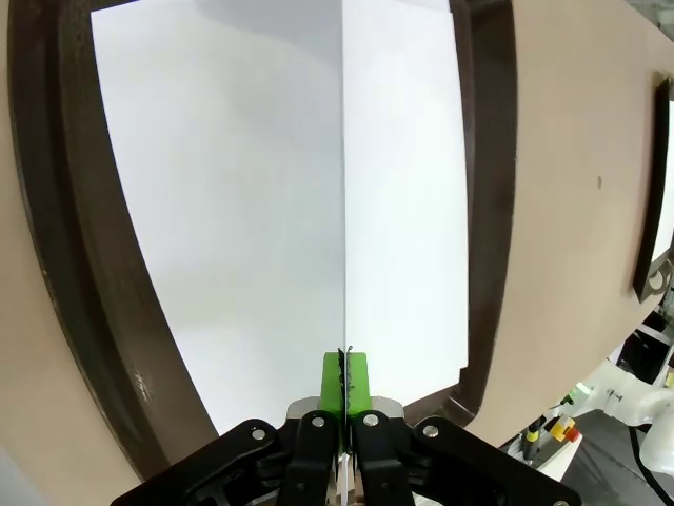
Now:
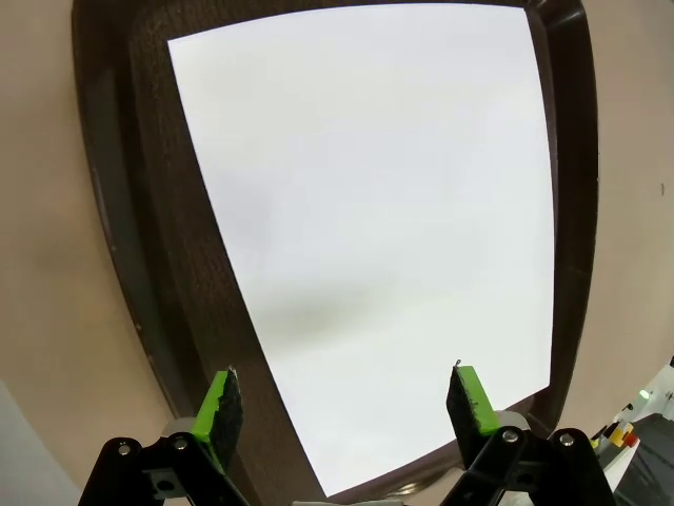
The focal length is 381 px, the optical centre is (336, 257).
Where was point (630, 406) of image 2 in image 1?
[570, 401]
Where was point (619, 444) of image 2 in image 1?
[561, 438]
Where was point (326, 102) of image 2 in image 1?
[230, 70]
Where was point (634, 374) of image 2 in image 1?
[564, 370]
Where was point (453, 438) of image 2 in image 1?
hidden
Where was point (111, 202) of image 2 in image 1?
[26, 156]
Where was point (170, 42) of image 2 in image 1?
[92, 14]
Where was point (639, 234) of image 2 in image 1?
[570, 224]
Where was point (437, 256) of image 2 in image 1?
[338, 225]
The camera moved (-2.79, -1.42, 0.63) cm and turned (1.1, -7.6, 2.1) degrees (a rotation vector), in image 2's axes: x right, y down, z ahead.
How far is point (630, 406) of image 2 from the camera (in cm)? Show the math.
Same point in image 1: (570, 401)
Lens distortion: too large to triangulate
Depth by eye ≈ 69.8 cm
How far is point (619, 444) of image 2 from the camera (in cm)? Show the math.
Same point in image 1: (561, 438)
Lens distortion: too large to triangulate
Depth by eye ≈ 77.5 cm
